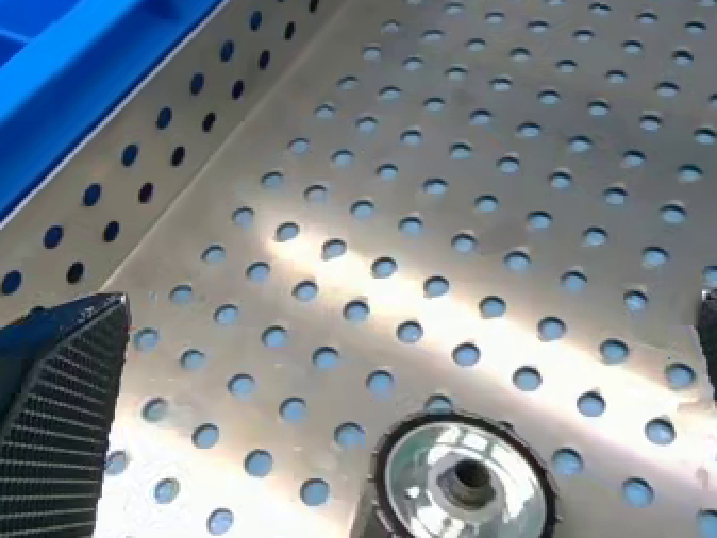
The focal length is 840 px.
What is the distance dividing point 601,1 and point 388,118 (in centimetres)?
9.4

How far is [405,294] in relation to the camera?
23.2 centimetres

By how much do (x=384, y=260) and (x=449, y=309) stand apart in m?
0.025

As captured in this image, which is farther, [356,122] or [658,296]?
[356,122]

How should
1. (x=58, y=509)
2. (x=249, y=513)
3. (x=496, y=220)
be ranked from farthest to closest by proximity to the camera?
(x=496, y=220) → (x=249, y=513) → (x=58, y=509)

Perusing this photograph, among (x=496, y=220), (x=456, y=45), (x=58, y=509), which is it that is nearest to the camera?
(x=58, y=509)

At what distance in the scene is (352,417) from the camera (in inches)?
8.33

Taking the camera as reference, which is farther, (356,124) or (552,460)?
(356,124)

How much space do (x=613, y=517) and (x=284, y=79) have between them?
17.6 centimetres

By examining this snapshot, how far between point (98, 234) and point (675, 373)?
15.5 centimetres

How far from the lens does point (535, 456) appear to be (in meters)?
0.179

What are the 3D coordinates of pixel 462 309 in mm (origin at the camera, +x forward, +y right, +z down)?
(228, 27, 11)

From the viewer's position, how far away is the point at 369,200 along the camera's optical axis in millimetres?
254

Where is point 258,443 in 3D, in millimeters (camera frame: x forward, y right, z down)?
(210, -25, 43)

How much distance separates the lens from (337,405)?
214mm

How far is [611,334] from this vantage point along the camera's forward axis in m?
0.219

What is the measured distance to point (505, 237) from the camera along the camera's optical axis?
24.1 centimetres

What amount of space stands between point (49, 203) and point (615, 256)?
15.0 centimetres

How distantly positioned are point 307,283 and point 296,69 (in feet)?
0.306

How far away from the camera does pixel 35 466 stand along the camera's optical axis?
7.2 cm

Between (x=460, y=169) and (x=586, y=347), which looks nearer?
(x=586, y=347)

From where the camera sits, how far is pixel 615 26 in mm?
292

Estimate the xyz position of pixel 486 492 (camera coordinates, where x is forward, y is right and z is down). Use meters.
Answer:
(0.167, 0.024, 0.043)
